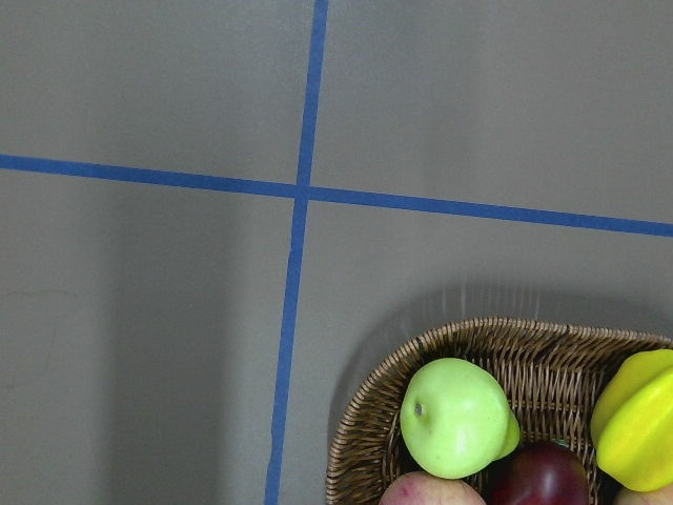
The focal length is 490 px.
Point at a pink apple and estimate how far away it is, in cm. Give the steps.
Pixel: (416, 488)
Endpoints: (387, 488), (472, 488)
Size in the image = 472 − 387 = 85 px
Physical size ≈ 5.4 cm
Distance from the camera = focal length × physical size / size in the image = 490 × 5.4 / 85 = 31.1 cm
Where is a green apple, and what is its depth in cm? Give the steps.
Pixel: (459, 425)
Endpoints: (404, 441), (503, 392)
Size in the image = √((503 − 404)² + (441 − 392)²) = 110 px
Physical size ≈ 7.2 cm
Distance from the camera = focal length × physical size / size in the image = 490 × 7.2 / 110 = 32.1 cm
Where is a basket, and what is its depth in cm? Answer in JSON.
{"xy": [552, 368], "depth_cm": 36.3}
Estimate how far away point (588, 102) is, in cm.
37.2
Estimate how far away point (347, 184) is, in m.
0.363
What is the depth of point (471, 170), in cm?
36.8
